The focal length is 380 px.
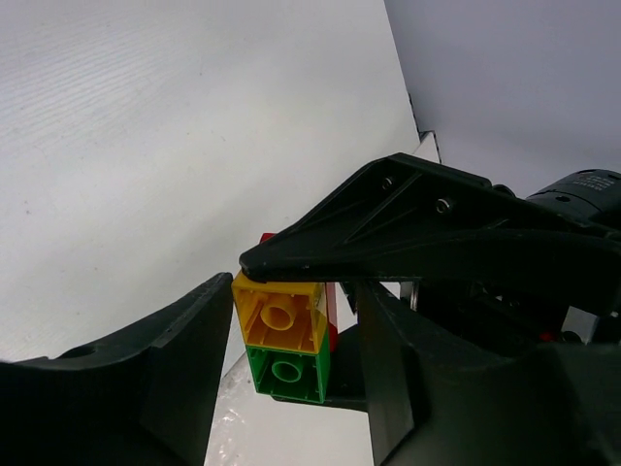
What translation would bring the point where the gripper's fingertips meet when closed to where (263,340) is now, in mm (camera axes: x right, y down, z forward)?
(-12, 23, 2)

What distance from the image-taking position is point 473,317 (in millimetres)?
166

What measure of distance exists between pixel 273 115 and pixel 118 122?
185 mm

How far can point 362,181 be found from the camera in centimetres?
16.4

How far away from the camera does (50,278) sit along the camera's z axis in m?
0.301

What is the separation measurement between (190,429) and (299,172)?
0.425m

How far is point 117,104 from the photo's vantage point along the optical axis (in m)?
0.327

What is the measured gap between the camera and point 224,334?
131mm

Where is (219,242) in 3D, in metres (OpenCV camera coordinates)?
(-0.095, 0.003, 0.417)

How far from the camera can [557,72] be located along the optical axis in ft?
1.898

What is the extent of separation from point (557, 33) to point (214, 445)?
0.726 m

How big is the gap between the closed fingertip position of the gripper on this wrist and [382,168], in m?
0.063

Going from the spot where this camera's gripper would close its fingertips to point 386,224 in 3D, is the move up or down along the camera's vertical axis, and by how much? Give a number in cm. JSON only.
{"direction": "up", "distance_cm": 2.3}

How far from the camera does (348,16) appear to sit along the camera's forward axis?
545 mm

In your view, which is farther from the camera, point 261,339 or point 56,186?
point 56,186

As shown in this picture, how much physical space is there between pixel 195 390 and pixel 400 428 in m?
0.054

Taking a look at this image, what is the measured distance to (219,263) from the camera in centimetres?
41.9

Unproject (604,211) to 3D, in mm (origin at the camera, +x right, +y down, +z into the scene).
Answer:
(140, -13, 177)

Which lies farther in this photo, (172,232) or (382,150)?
(382,150)

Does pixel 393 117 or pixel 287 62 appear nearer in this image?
pixel 287 62

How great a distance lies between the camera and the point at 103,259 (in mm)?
329

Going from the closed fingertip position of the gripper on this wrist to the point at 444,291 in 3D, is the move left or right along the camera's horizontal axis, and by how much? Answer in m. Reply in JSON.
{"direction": "right", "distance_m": 0.068}

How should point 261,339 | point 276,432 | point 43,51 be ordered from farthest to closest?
point 276,432 > point 43,51 > point 261,339

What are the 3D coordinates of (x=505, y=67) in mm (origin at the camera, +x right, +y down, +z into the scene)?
(326, -281, 615)

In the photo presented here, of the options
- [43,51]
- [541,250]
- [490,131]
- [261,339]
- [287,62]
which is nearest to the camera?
[541,250]

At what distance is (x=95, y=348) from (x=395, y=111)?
66.2 cm
